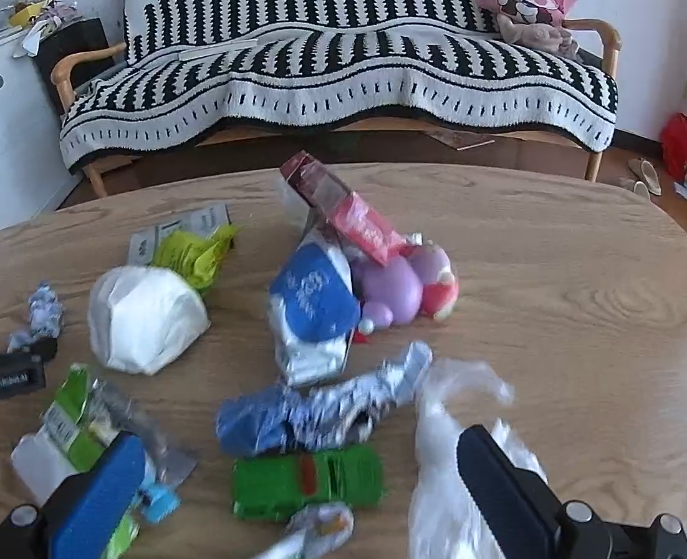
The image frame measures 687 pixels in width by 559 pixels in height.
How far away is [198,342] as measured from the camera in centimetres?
24.9

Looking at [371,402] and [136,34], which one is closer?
[371,402]

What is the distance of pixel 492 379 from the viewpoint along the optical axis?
0.706 feet

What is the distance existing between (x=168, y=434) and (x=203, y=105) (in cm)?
87.4

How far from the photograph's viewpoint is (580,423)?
0.625 ft

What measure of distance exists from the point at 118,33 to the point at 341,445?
6.272 ft

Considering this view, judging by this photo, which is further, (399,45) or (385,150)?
(385,150)

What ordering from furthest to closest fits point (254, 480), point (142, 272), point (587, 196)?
point (587, 196) → point (142, 272) → point (254, 480)

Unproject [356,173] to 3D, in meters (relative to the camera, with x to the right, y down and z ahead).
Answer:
(0.015, -0.114, 0.400)

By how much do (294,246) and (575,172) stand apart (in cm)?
145.6

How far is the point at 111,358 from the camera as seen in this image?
202 millimetres

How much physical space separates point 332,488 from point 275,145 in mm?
1481

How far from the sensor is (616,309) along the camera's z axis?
25.3 centimetres

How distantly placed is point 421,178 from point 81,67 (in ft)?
4.398

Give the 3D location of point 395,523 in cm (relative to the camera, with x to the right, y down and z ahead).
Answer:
(2.9, 12.0, 16.1)

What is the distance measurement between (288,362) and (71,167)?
3.828 feet

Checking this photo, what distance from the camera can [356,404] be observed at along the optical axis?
189 millimetres

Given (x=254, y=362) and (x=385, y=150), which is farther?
(x=385, y=150)

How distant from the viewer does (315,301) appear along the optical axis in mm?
207

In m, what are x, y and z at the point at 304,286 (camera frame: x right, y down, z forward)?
(-0.022, 0.004, 0.212)

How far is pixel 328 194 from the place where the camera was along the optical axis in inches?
8.58

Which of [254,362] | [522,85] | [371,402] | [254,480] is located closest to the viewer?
[254,480]

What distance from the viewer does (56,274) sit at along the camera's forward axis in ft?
1.060
